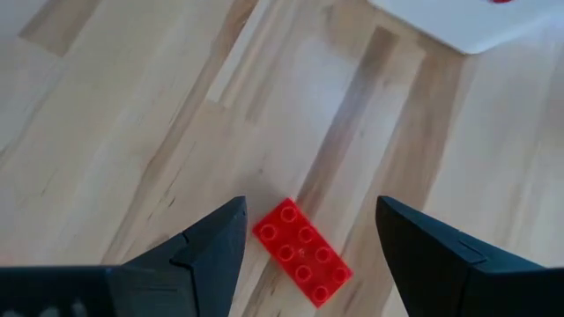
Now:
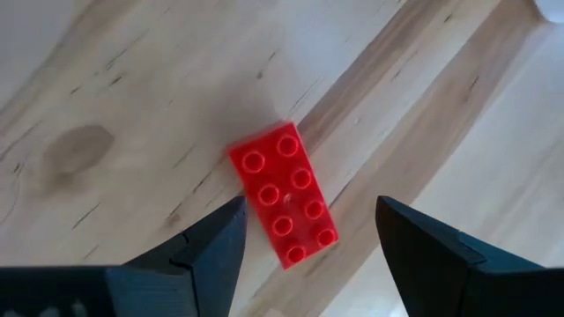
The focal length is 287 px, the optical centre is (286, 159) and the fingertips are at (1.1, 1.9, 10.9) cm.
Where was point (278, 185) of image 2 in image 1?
[291, 244]
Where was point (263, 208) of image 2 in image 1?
[285, 263]
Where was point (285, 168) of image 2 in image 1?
[292, 231]
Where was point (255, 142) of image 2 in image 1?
[265, 218]
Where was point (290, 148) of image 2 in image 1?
[291, 215]
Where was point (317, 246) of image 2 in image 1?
[336, 284]
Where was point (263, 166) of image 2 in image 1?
[276, 233]
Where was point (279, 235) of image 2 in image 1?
[303, 281]
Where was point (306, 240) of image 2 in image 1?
[325, 281]
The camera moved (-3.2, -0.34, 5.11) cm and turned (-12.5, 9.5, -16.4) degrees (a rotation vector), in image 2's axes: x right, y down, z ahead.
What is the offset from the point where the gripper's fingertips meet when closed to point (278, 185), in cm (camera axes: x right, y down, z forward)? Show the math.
Same point in image 1: (291, 244)
Lens distortion: small
With the camera's turn undone = (291, 244) rotated by (12.5, -9.5, 16.4) degrees = (229, 172)
Shift in x = 229 - 278 = -49 px
Pixels from centre = 229 - 286 = -57 px
Depth = (focal length * move right - pixels from centre * move ahead) / shift = (287 * (-3.2) - (-57) * 5.11) / (-49) = (-918.4 - (-291.27)) / (-49) = -627.13 / (-49) = 12.8 cm
Right of the camera = (x - centre x) * depth / focal length = (278 - 286) * 12.8 / 287 = -0.4 cm
Down from the camera = (y - centre y) * depth / focal length = (185 - 159) * 12.8 / 287 = 1.2 cm
Offset = (right, down, depth) - fingertips = (-0.4, 1.2, 12.8) - (1.1, 1.9, 10.9) = (-1.5, -0.7, 1.9) cm
If I closed now, would that point be between the fingertips? no
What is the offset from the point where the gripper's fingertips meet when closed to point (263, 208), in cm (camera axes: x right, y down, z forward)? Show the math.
Same point in image 1: (285, 263)
Lens distortion: small
With the camera's turn undone = (285, 263) rotated by (12.5, -9.5, 16.4) degrees = (219, 188)
Shift in x = 219 - 263 = -44 px
Pixels from centre = 219 - 286 = -67 px
Depth = (focal length * move right - pixels from centre * move ahead) / shift = (287 * (-3.2) - (-67) * 5.11) / (-44) = (-918.4 - (-342.37)) / (-44) = -576.03 / (-44) = 13.1 cm
Right of the camera = (x - centre x) * depth / focal length = (263 - 286) * 13.1 / 287 = -1.0 cm
Down from the camera = (y - centre y) * depth / focal length = (208 - 159) * 13.1 / 287 = 2.2 cm
Offset = (right, down, depth) - fingertips = (-1.0, 2.2, 13.1) - (1.1, 1.9, 10.9) = (-2.1, 0.3, 2.2) cm
If I closed now, would that point be between the fingertips? no
